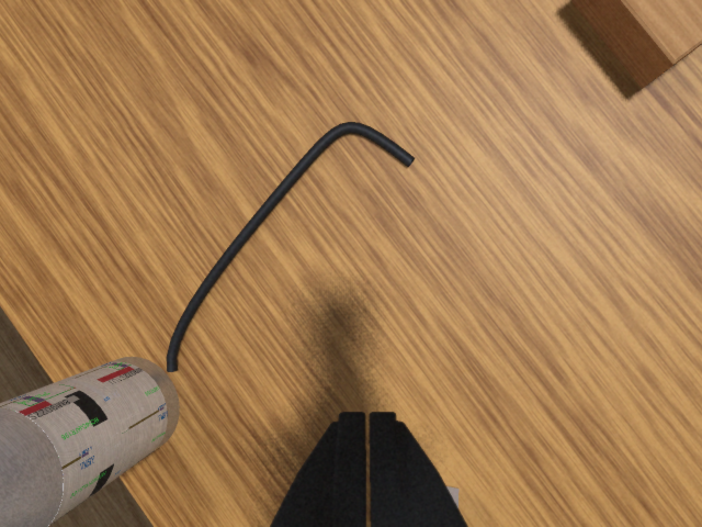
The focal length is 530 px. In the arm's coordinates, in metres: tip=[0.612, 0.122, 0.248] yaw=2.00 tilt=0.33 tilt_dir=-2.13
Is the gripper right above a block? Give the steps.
Block: at (654, 30)
Where the gripper would land: (432, 295)
Gap right in the picture ≈ 0.106 m
Gap up in the picture ≈ 0.131 m
Picture right, in the arm's axes = (cos(yaw), sin(yaw)) = (cos(2.00), sin(2.00)) = (-0.416, 0.909)
Picture up, in the arm's axes = (-sin(yaw), cos(yaw)) = (-0.909, -0.416)
Move = gap right × picture right + gap up × picture up = 0.106 × (-0.416, 0.909) + 0.131 × (-0.909, -0.416) = (-0.163, 0.042) m
Goal = tip + move = (0.612, 0.122) + (-0.163, 0.042) = (0.449, 0.164) m
Distance to move = √((-0.163)² + 0.042²) = 0.168 m
Lined up (within 0.02 m)? 0.168 ≥ 0.02, so no
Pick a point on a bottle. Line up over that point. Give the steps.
Bottle: at (38, 450)
Where the gripper would land: (432, 295)
Gap right in the picture ≈ -0.175 m
Gap up in the picture ≈ -0.061 m
Picture right, in the arm's axes = (cos(yaw), sin(yaw)) = (cos(2.00), sin(2.00)) = (-0.416, 0.909)
Picture up, in the arm's axes = (-sin(yaw), cos(yaw)) = (-0.909, -0.416)
Move = gap right × picture right + gap up × picture up = -0.175 × (-0.416, 0.909) + (-0.061) × (-0.909, -0.416) = (0.128, -0.134) m
Goal = tip + move = (0.612, 0.122) + (0.128, -0.134) = (0.740, -0.012) m
Distance to move = √(0.128² + (-0.134)²) = 0.185 m
Lined up before the move (within 0.02 m)? 0.185 ≥ 0.02, so no
